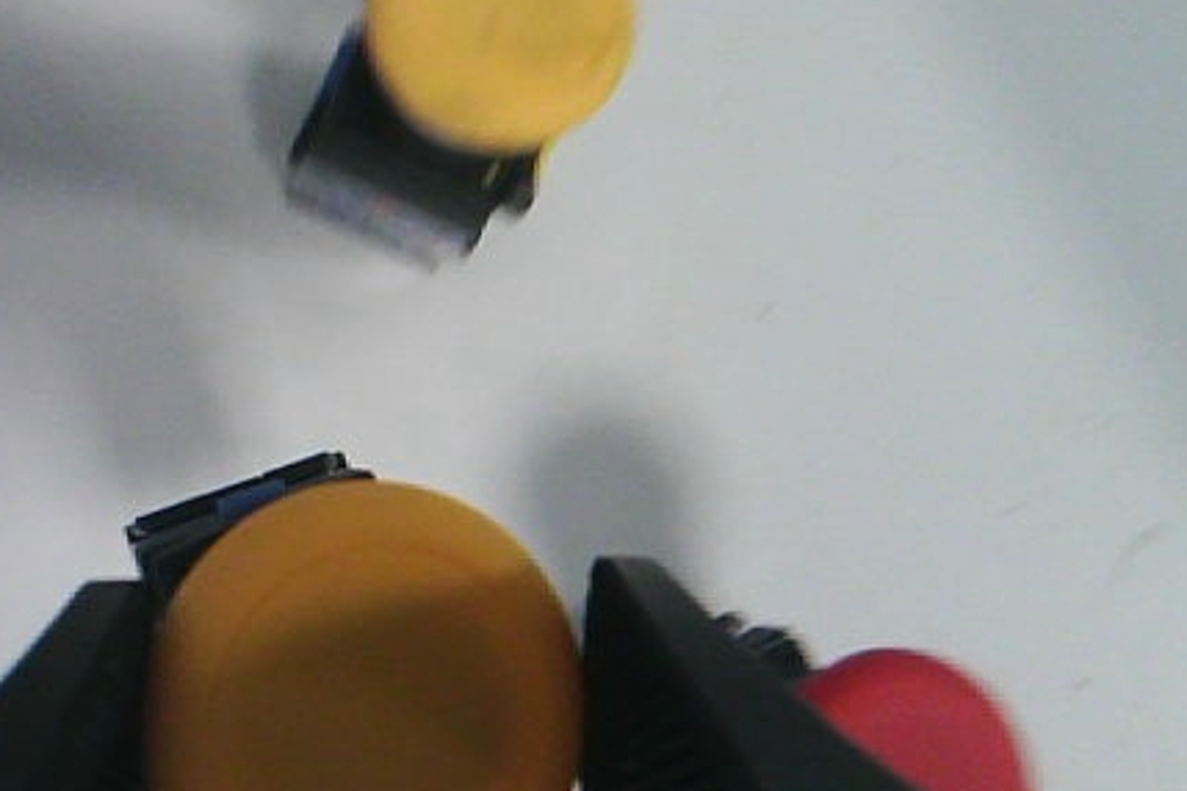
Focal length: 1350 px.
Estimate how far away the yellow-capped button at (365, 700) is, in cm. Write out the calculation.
Actual span ≈ 3.5 cm
Opposite edges: (146, 716), (576, 686)
Apparent span = √((576 − 146)² + (716 − 686)²) = 431 px
Depth = focal length × actual span / apparent span = 1350 × 3.5 / 431 = 11.0 cm
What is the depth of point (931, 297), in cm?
29.2
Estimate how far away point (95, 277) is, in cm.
25.7
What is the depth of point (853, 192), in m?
0.293
